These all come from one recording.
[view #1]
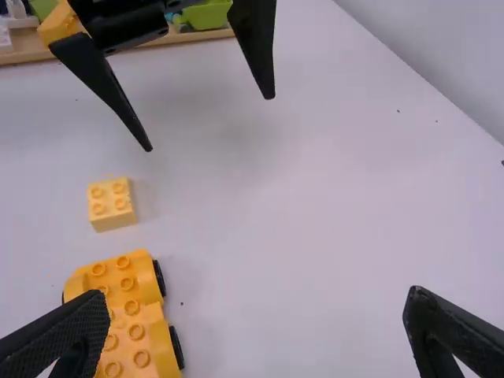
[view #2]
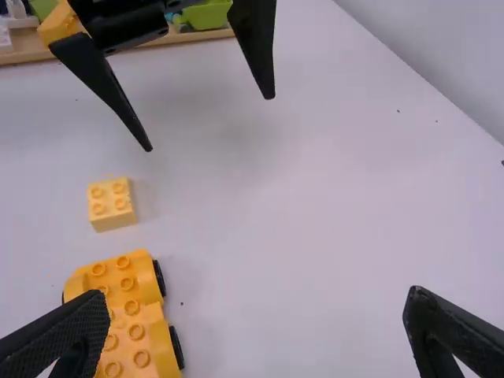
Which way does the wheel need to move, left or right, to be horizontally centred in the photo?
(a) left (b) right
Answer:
b
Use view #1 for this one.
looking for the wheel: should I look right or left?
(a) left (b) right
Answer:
a
